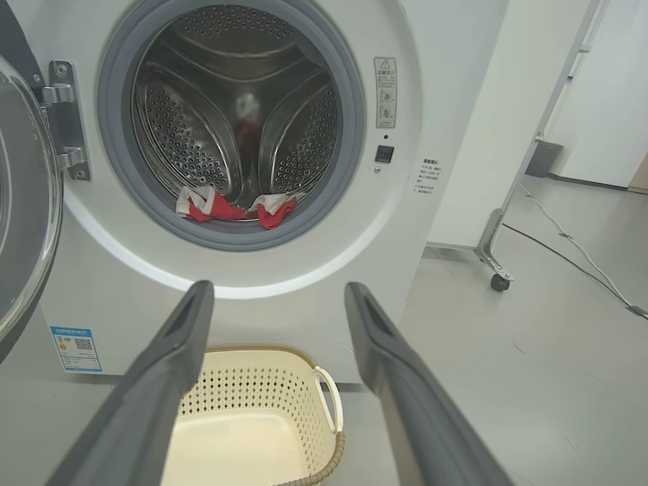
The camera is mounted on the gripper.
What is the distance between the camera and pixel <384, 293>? 21.4in.
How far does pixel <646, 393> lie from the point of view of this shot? 32.4in.
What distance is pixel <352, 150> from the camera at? 17.5in.
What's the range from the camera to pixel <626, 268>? 60.4in.
